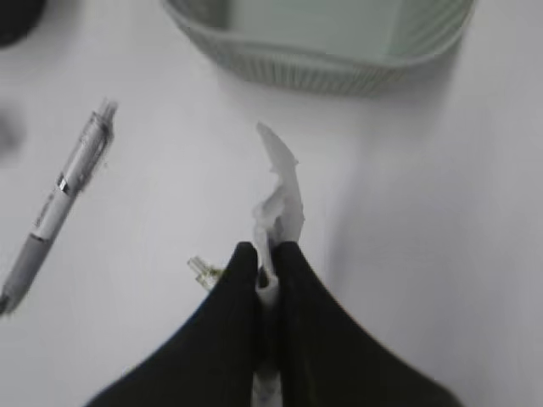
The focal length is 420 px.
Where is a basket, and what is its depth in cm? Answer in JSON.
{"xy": [345, 47], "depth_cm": 26.7}
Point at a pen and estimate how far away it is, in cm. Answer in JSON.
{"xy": [97, 136], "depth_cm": 26.0}
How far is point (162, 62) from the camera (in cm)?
26.7
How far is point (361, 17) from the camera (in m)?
0.27
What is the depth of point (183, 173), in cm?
26.7
